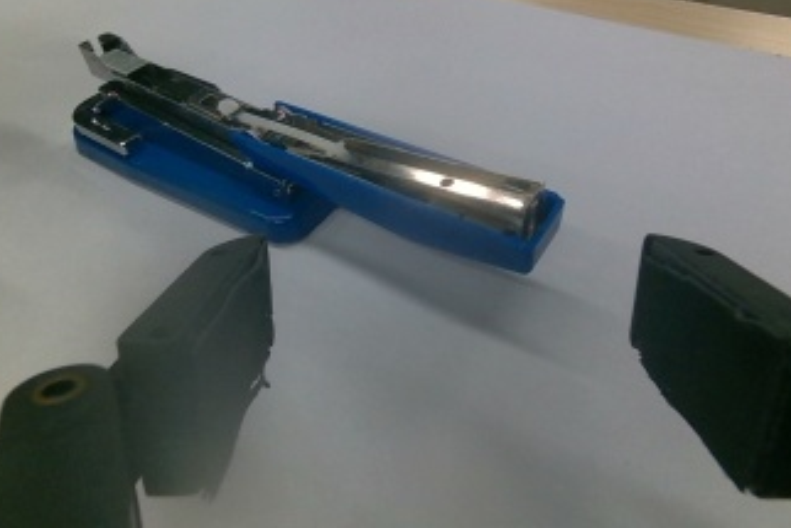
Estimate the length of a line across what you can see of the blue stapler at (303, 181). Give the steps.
Real size ≈ 4.6 cm
Edge pixels: (283, 242), (325, 119)
Size in the image = √((325 − 283)² + (242 − 119)²) = 130 px
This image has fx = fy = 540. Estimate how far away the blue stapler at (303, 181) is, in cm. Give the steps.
Depth = focal length × real size ÷ size in the image = 540 × 4.6 ÷ 130 = 19.1 cm
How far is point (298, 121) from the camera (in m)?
0.19
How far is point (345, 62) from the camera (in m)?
0.28
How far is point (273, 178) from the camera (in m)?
0.19
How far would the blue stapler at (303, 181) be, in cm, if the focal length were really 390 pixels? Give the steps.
Depth = focal length × real size ÷ size in the image = 390 × 4.6 ÷ 130 = 13.8 cm
